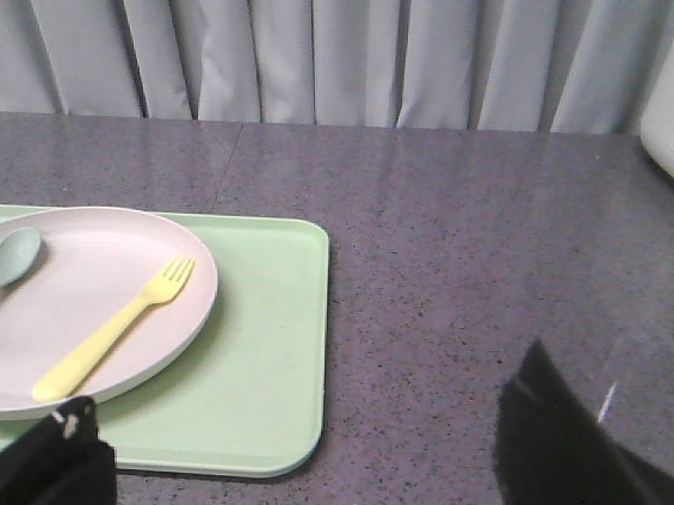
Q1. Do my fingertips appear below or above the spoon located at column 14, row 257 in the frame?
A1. below

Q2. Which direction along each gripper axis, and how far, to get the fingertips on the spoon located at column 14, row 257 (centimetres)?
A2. 22.5 left; 8.4 down; 34.8 forward

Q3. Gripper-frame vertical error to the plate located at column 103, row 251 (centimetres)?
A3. 8.8 down

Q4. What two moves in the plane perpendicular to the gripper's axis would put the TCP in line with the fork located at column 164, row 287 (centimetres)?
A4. 10.2 left; 10.0 down

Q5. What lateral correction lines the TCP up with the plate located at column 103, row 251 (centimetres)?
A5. 16.4 left

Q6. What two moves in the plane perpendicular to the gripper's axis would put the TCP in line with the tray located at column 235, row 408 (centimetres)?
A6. 3.8 left; 13.8 down

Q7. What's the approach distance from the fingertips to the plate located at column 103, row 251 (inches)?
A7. 14.9

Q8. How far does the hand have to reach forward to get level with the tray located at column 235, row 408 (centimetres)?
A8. 21.7

